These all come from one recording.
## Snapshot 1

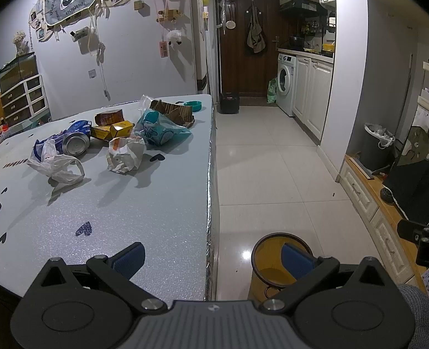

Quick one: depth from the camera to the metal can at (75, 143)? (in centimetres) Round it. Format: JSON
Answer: {"result_cm": 37}
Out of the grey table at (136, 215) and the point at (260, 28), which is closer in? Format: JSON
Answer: {"result": "grey table at (136, 215)"}
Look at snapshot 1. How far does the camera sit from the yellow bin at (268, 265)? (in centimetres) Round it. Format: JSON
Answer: {"result_cm": 90}
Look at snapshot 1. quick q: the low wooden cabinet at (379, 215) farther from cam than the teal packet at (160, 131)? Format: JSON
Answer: {"result": true}
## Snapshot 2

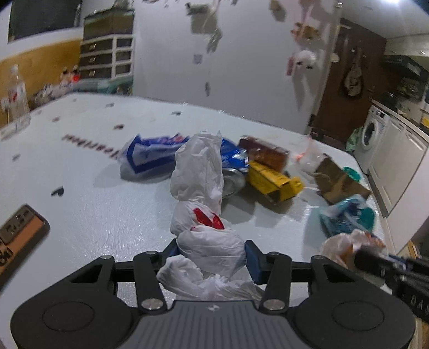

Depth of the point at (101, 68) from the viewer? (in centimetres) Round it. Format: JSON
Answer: {"result_cm": 101}
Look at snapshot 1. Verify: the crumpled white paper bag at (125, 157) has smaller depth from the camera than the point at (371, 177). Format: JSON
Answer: {"result": true}
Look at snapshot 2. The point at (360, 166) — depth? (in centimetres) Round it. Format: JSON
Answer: {"result_cm": 225}
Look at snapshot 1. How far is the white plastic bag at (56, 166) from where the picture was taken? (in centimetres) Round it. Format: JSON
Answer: {"result_cm": 28}
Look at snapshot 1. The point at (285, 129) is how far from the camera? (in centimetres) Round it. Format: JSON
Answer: {"result_cm": 223}
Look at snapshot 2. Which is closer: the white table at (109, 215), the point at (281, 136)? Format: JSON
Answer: {"result": "white table at (109, 215)"}
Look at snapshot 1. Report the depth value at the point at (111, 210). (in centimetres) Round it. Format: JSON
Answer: {"result_cm": 25}
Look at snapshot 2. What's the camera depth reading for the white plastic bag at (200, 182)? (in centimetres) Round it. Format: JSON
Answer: {"result_cm": 15}
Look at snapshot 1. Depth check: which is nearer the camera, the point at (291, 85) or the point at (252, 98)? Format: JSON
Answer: {"result": "point at (291, 85)"}
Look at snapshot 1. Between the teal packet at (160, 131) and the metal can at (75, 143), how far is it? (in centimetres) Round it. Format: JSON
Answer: {"result_cm": 20}
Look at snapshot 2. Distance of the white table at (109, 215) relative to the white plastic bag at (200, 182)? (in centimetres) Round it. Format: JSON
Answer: {"result_cm": 16}
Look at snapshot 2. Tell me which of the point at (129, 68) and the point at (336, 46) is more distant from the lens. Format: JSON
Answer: {"result": "point at (336, 46)"}
